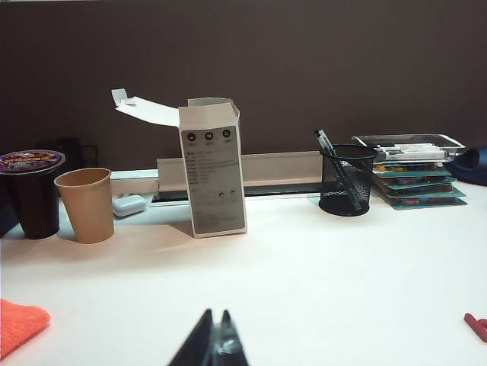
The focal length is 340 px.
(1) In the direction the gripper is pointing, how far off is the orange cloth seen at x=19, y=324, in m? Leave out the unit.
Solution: 0.158
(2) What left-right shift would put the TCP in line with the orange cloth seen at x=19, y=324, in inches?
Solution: left 8.4
